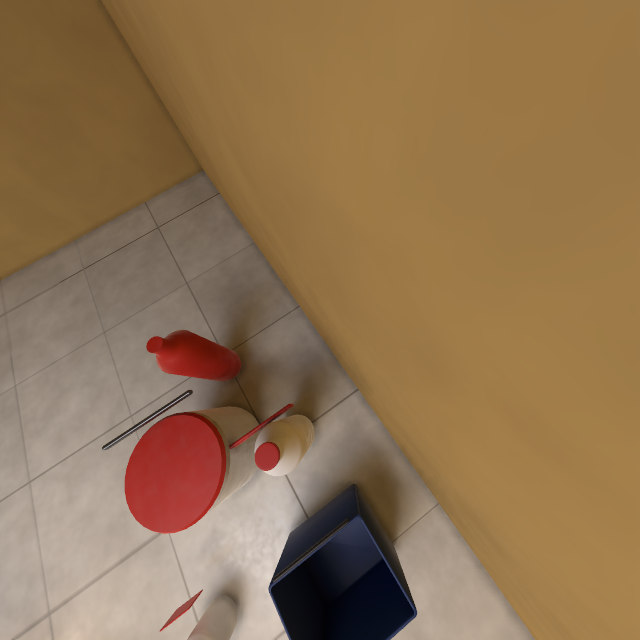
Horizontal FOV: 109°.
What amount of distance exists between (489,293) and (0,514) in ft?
7.542

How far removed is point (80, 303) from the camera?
5.194ft

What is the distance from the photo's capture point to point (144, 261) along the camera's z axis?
1.653 metres

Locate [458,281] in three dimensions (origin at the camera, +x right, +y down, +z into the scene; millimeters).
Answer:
(88, -24, 145)

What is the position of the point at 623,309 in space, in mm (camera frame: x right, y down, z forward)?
(110, -4, 83)

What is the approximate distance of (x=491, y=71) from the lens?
77mm

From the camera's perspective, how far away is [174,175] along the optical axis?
1.824m

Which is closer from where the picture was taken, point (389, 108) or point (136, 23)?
point (389, 108)

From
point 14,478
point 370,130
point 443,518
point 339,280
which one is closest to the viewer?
point 370,130

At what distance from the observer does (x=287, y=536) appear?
1.050m

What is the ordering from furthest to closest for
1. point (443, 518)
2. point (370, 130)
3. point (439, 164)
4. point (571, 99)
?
point (443, 518)
point (370, 130)
point (439, 164)
point (571, 99)

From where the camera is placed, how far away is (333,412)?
120.5 centimetres

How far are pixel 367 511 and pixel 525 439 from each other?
1.021 metres

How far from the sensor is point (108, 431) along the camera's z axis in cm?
128.0

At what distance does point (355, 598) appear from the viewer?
89.4 centimetres

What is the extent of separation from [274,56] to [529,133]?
0.657ft

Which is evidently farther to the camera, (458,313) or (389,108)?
(458,313)

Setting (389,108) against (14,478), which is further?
(14,478)

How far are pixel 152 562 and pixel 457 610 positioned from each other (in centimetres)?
134.2

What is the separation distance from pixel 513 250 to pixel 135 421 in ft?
5.701

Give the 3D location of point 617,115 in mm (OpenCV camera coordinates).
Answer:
(79, -55, 61)

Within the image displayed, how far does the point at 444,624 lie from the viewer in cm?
91.1

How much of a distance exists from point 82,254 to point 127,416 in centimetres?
133.1
